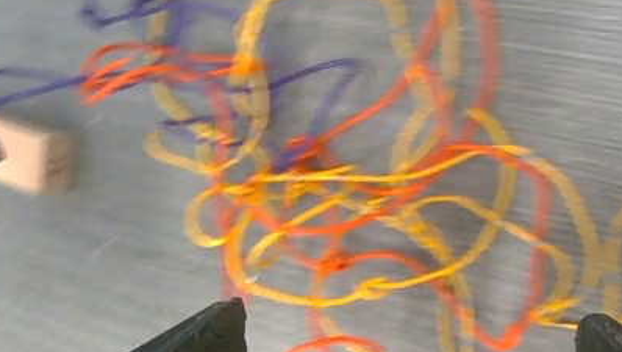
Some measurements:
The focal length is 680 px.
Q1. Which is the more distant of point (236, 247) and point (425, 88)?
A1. Point (236, 247)

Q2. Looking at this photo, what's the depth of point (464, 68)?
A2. Approximately 22.0 cm

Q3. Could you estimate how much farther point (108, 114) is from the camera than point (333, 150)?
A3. Approximately 4.9 cm

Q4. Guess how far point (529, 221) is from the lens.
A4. Approximately 21.3 cm

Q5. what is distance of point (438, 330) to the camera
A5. Approximately 23.0 cm

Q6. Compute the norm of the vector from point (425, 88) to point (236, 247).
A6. Approximately 9.7 cm

